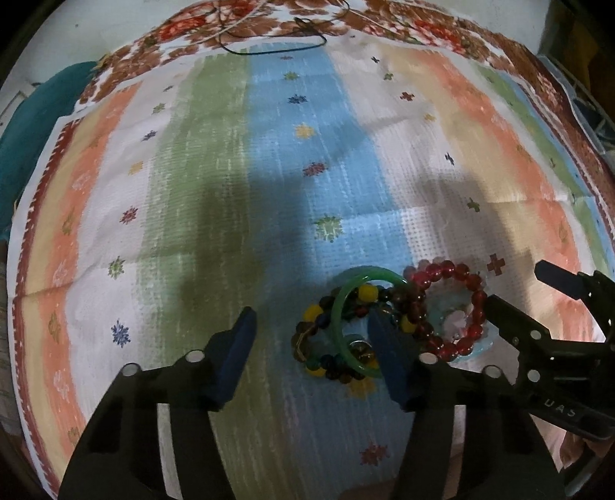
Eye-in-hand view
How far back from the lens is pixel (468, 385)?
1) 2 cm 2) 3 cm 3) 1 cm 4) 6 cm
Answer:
4
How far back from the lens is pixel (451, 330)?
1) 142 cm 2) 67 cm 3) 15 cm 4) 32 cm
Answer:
3
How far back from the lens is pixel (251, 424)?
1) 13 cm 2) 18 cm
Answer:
1
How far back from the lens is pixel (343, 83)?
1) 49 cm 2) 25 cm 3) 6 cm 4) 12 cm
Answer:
2
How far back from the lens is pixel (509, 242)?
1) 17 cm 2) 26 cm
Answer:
1
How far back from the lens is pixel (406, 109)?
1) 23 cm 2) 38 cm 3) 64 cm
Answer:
1
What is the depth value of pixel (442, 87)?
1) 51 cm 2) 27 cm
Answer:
2
